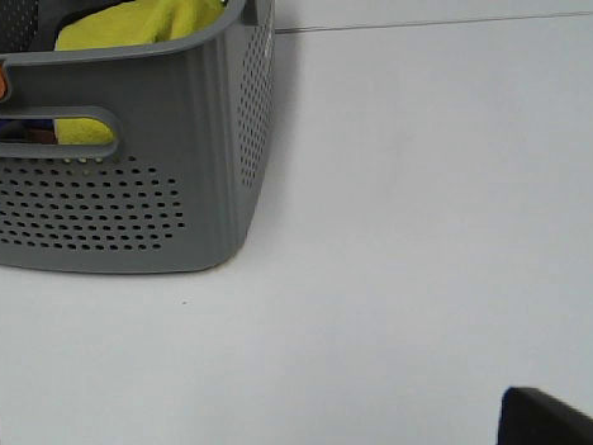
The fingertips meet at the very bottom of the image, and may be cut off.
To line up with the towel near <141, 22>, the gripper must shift left.
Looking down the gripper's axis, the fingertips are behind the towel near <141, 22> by 435 mm.
